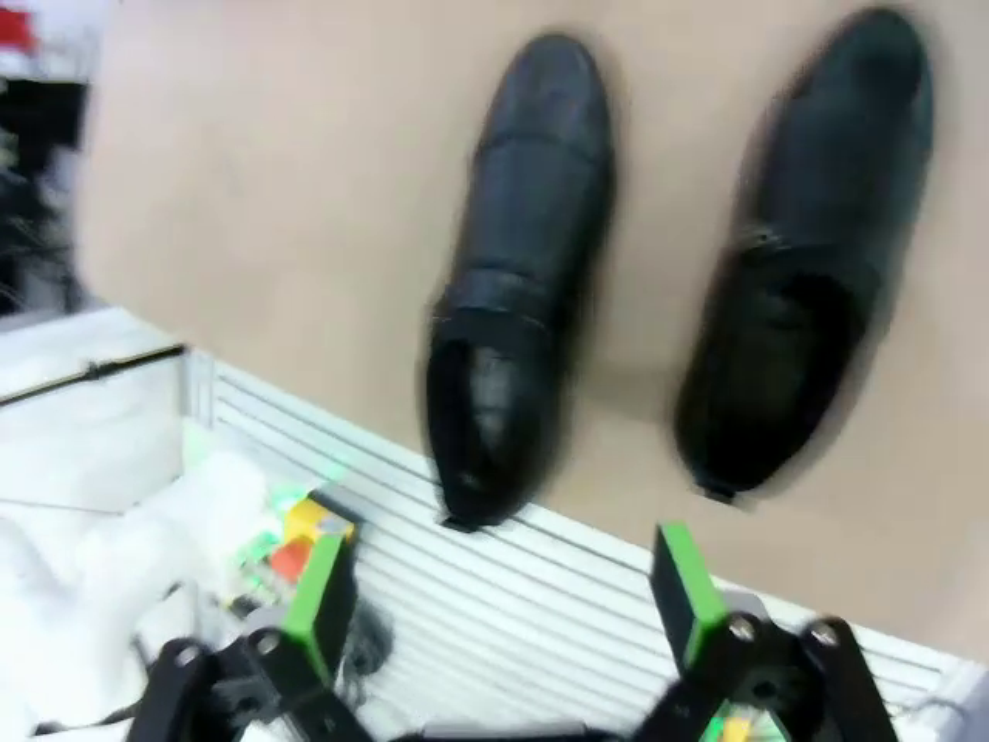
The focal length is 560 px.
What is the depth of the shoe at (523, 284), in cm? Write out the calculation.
True span ≈ 6.5 cm
Edge pixels: (454, 269), (582, 298)
Span in pixels = sqrt((582 - 454)^2 + (298 - 269)^2) = 131 px
Distance from the camera = focal length * true span / span in pixels = 560 * 6.5 / 131 = 27.8 cm
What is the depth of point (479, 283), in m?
0.254
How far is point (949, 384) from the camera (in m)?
0.248
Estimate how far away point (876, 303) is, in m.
0.183
